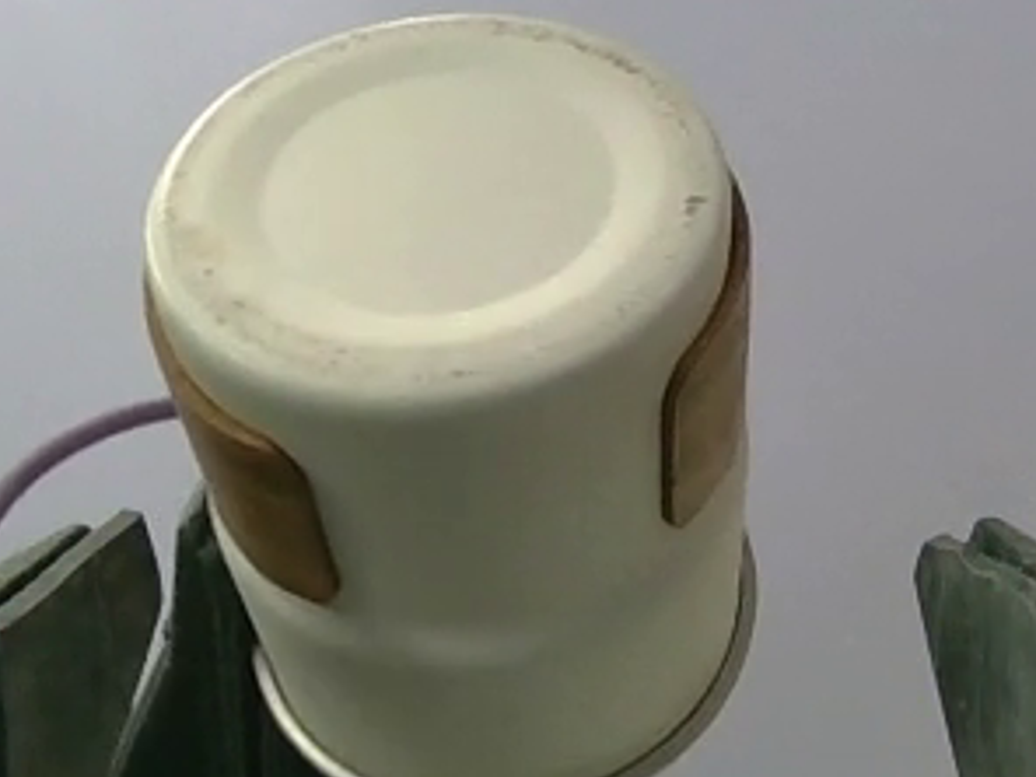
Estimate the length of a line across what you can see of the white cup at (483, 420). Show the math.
Real size ~ 6.2 cm
Edge pixels: (188, 424), (744, 418)
Apparent size = sqrt((744 - 188)**2 + (424 - 418)**2) = 556 px
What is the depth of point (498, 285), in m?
0.136
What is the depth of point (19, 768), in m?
0.117
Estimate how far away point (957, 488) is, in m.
0.815
